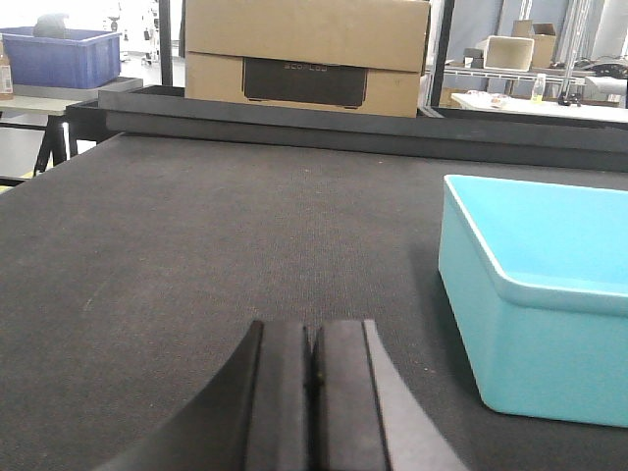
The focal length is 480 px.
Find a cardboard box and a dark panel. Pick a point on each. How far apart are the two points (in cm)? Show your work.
Cardboard box: at (305, 27), depth ~ 93.8 cm
Dark panel: at (305, 81), depth ~ 98.4 cm
Difference across the image ~ 9.0 cm
Depth difference = 98.4 - 93.8 = 4.6 cm
Total distance = sqrt(difference across the image**2 + depth difference**2) = sqrt(9.0**2 + 4.6**2) = 10.1 cm
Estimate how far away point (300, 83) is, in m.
0.986
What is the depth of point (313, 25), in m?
0.937
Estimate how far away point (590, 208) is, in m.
0.505
